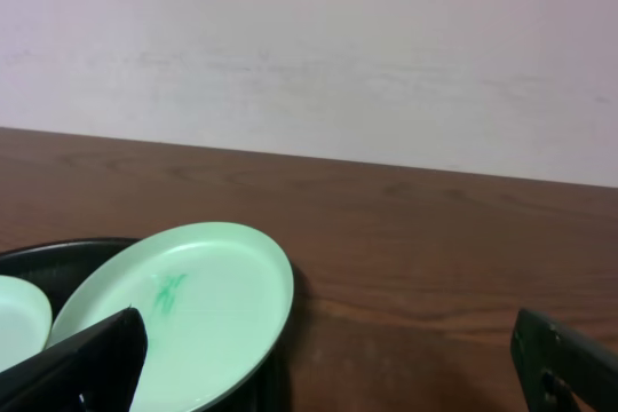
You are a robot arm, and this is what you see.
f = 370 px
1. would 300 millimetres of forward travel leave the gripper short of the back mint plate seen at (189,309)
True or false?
false
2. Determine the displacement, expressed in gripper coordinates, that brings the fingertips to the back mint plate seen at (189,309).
Shift 4.2 inches to the left, 5.1 inches down and 6.4 inches forward.
